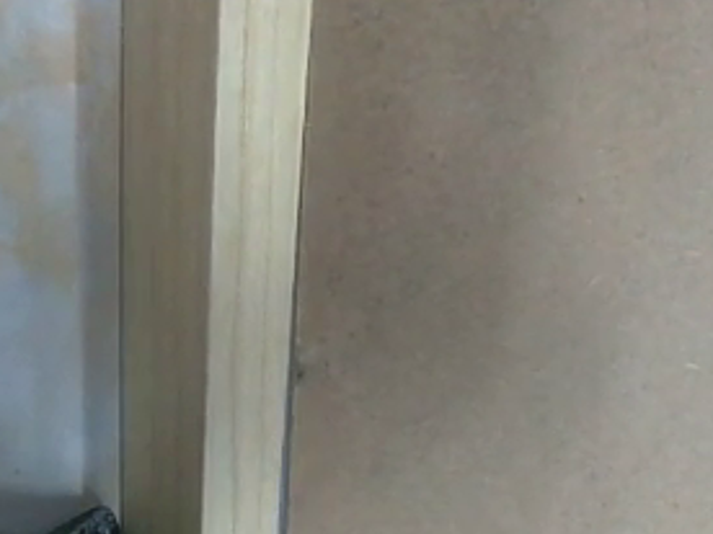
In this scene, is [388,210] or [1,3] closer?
[1,3]

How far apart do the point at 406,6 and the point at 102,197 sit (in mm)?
44

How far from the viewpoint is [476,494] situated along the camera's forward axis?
17.6cm

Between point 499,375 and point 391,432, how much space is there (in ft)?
0.064

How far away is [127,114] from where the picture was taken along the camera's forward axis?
13.4 cm

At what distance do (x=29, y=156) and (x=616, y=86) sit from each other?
8.2 cm

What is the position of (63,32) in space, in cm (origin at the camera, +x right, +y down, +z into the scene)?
(-3.1, -2.5, 12.5)

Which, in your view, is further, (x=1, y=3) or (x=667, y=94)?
(x=667, y=94)

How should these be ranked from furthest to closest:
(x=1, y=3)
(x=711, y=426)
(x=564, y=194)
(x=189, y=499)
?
(x=711, y=426) → (x=564, y=194) → (x=189, y=499) → (x=1, y=3)

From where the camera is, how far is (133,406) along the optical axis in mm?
145

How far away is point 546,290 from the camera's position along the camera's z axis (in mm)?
168

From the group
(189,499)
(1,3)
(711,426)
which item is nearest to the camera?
(1,3)

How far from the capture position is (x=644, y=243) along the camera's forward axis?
172 mm

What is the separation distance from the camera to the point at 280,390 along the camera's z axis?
0.147 metres

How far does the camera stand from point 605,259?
17.1 centimetres

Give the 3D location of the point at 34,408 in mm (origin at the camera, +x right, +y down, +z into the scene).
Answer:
(-38, 17, 135)

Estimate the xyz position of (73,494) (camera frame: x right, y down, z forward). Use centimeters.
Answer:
(-3.6, 2.9, 14.3)

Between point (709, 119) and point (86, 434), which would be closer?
point (86, 434)

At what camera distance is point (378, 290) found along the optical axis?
6.09 inches

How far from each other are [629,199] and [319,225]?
51mm

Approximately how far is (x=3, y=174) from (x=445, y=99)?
0.057 meters

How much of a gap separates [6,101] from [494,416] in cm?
8.7

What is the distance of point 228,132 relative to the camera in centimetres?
12.9
